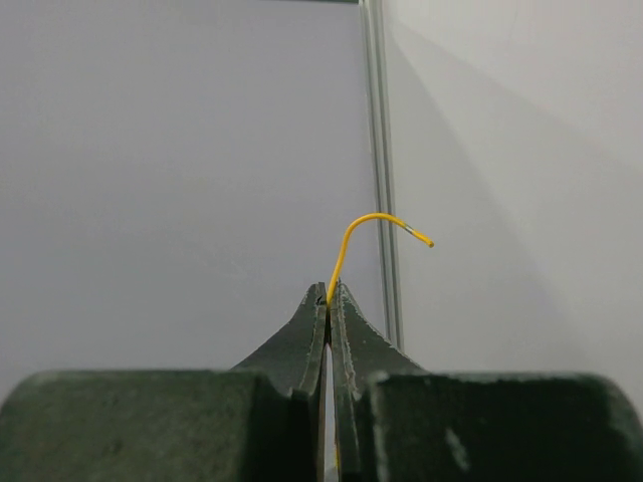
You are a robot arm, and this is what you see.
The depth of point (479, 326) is 78.5 cm.
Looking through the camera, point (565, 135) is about 57.1 cm away.
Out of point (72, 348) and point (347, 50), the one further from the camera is point (347, 50).
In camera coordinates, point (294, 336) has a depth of 9.7 cm.
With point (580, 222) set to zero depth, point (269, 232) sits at 25.6 cm.
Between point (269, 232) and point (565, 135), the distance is 51.6 cm.
